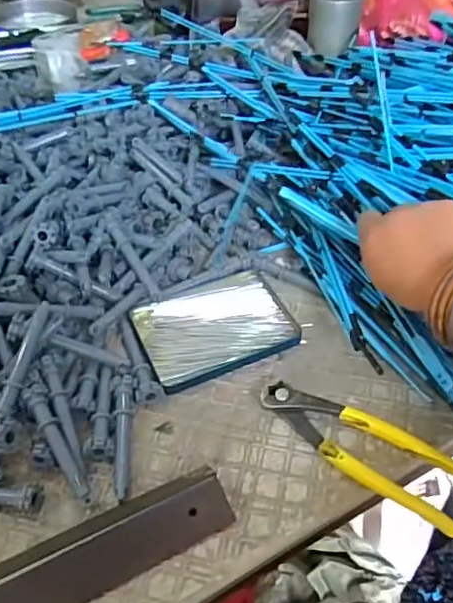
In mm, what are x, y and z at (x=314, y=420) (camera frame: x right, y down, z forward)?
(68, 92, 440)

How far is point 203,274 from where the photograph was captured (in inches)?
21.20

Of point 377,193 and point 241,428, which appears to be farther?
point 377,193

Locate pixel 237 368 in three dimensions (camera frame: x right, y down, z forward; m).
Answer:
(0.009, 0.056, 0.477)

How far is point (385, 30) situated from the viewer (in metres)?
0.76

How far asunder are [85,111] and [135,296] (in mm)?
246

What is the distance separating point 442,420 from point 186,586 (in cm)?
22.2

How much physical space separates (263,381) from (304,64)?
1.513ft

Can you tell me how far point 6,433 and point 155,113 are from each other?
1.305 feet

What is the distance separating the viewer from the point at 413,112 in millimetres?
581

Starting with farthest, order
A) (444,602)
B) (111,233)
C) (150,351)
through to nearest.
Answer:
(444,602) > (111,233) > (150,351)

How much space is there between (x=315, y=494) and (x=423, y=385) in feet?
0.42

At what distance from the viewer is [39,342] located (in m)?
0.44

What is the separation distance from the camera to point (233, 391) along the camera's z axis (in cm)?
46.1

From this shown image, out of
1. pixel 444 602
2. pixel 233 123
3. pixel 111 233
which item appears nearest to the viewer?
pixel 111 233

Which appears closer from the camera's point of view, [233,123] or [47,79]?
[233,123]

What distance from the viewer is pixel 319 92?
62.8 centimetres

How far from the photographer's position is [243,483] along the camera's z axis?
16.05 inches

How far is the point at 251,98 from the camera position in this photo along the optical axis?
2.145 ft

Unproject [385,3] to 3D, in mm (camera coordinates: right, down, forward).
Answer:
(213, -399, 764)

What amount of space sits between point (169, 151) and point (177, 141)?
0.02m

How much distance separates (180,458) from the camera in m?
0.42

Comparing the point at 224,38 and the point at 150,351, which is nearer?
the point at 150,351
